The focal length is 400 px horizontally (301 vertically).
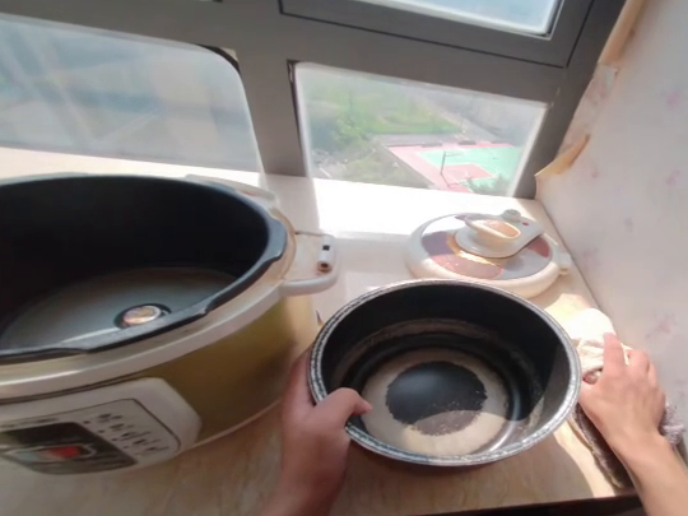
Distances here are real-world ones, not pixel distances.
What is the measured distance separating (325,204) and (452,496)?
2.208 feet

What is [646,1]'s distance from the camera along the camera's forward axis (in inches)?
17.81

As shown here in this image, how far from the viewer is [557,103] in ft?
2.221

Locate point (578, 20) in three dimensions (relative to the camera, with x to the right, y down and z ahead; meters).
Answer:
(0.360, -0.507, 0.578)

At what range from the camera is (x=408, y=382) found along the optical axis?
1.455 ft

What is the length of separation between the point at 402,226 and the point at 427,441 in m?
0.499

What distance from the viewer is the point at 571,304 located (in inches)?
20.91

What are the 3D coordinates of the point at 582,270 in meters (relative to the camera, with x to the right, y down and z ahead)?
(0.390, 0.023, 0.587)

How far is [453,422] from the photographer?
0.394 meters

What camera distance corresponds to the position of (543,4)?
1.982 feet

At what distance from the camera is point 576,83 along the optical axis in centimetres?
64.2

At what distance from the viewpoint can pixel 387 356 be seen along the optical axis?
474 mm

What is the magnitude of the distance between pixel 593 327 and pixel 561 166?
1.517 feet

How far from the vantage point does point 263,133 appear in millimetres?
860

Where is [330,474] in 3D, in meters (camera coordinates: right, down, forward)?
(-0.009, 0.190, 0.271)
